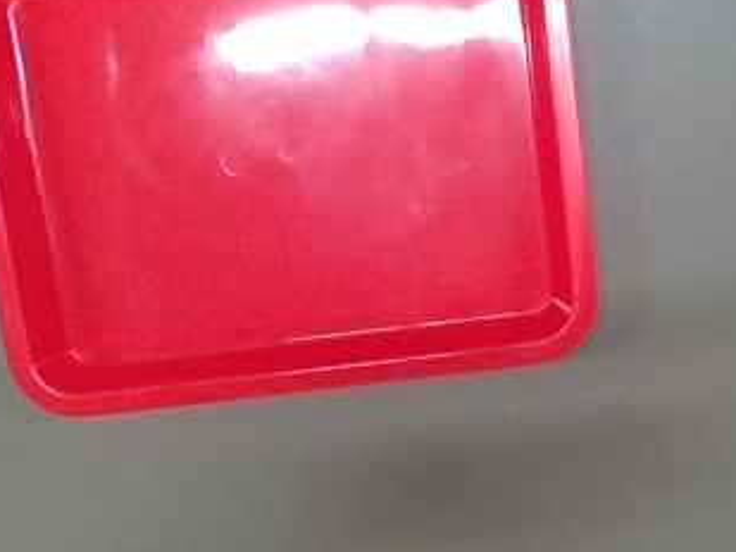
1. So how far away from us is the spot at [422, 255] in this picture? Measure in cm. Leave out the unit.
53.8
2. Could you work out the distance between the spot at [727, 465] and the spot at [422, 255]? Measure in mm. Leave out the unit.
225
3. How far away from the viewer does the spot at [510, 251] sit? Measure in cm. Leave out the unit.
53.2
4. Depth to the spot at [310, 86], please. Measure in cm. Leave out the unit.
53.3
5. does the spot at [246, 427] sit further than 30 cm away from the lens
yes
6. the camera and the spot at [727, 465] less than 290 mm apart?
no
